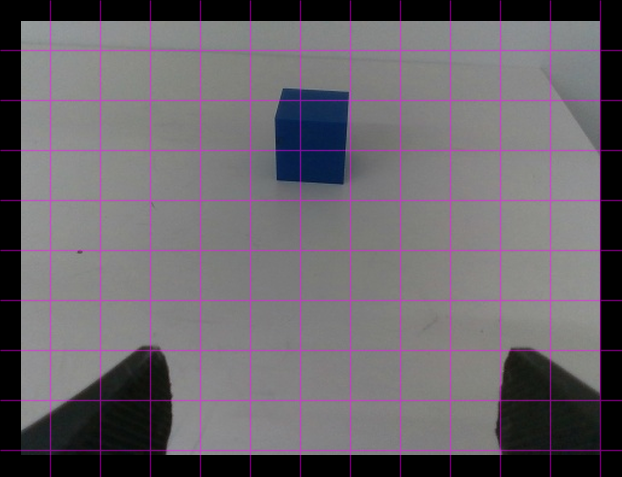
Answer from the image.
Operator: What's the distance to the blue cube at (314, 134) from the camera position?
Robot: 38.5 cm
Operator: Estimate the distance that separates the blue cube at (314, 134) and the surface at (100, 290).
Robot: 17.6 cm
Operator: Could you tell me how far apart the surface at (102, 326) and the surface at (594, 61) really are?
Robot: 59.7 cm
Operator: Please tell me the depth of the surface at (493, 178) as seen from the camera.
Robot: 43.5 cm
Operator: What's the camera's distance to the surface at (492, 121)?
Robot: 51.4 cm
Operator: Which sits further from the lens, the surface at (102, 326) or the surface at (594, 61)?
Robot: the surface at (594, 61)
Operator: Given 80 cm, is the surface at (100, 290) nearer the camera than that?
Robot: yes
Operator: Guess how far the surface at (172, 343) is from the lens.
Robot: 29.2 cm
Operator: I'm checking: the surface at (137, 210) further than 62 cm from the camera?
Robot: no
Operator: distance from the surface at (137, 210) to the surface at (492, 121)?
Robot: 33.2 cm
